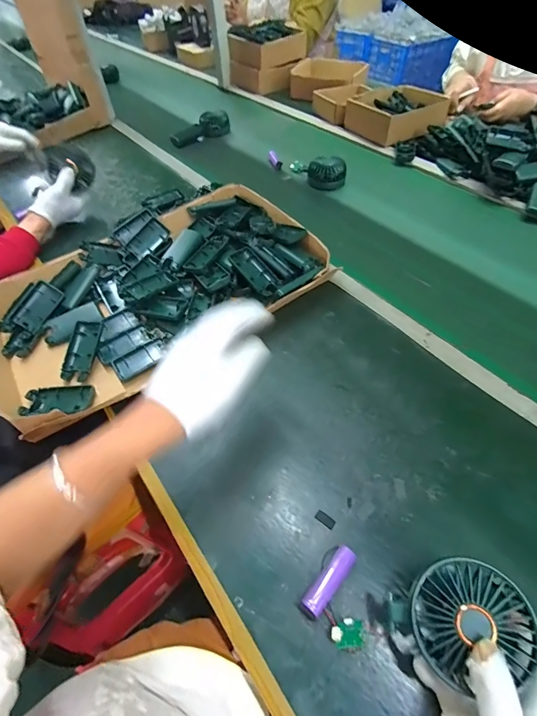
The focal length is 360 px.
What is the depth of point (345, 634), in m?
0.32
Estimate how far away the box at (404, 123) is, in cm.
95.3
